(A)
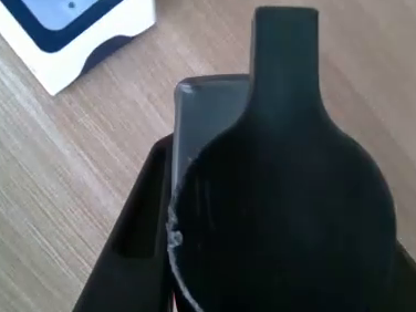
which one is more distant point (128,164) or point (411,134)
Point (411,134)
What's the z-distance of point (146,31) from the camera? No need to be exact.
~31 cm
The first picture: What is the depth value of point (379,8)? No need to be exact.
~34 cm
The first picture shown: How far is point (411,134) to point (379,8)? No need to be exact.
~12 cm
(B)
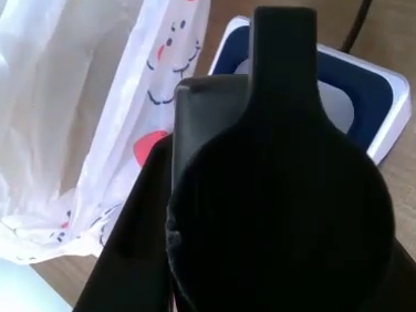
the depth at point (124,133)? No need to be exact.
~21 cm
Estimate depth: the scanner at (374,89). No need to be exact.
~16 cm
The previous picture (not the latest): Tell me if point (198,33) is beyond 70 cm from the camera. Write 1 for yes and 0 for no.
0
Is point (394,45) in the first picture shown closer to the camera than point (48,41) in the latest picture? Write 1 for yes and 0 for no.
0
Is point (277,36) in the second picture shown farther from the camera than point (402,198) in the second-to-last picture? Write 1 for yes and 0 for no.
0
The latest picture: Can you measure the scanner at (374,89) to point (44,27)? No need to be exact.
~25 cm
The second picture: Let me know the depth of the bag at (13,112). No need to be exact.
~30 cm
